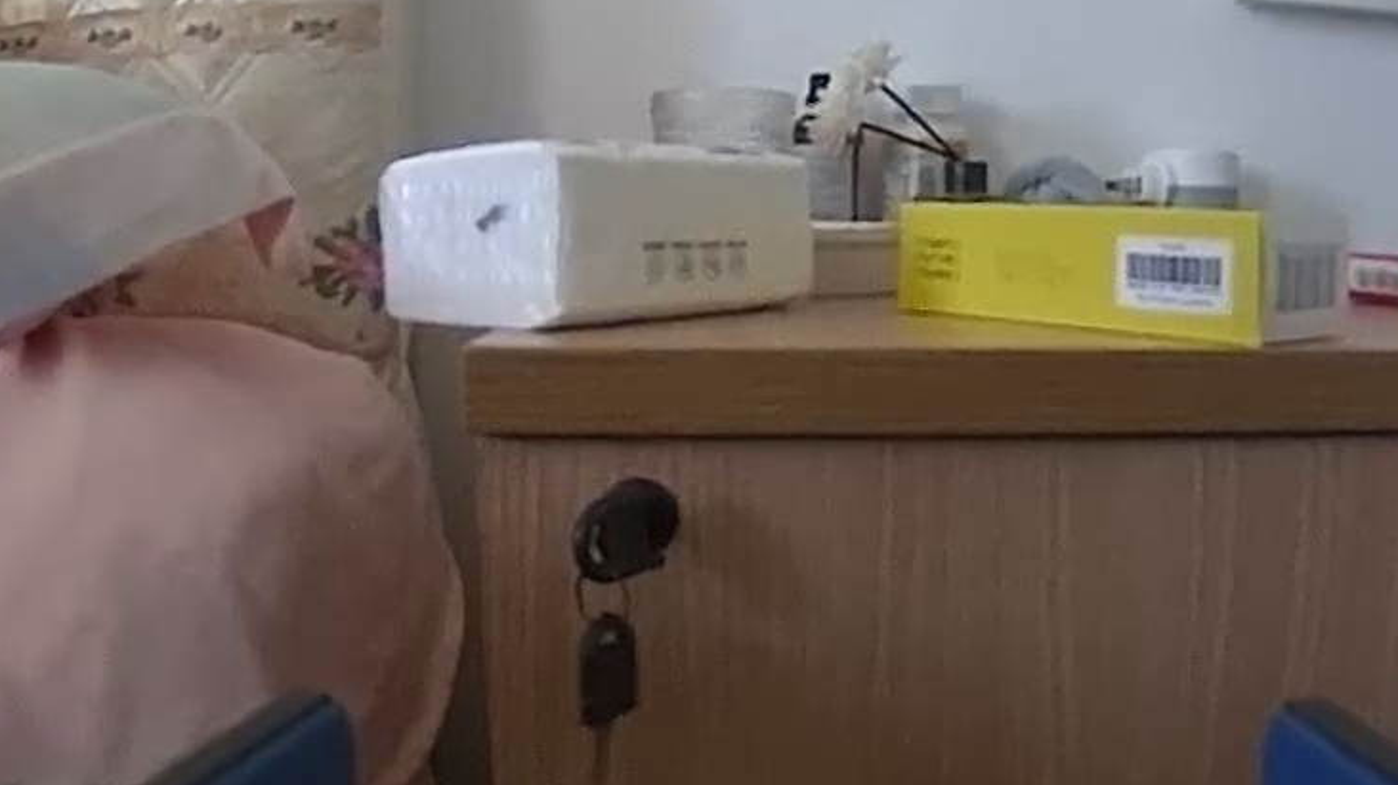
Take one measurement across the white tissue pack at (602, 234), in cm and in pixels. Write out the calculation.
Real span ≈ 15.9 cm
Edge pixels: (382, 234), (810, 234)
Span in pixels = 810 - 382 = 428 px
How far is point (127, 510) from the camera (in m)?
0.366
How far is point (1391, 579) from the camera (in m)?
0.430
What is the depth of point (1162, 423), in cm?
41.0
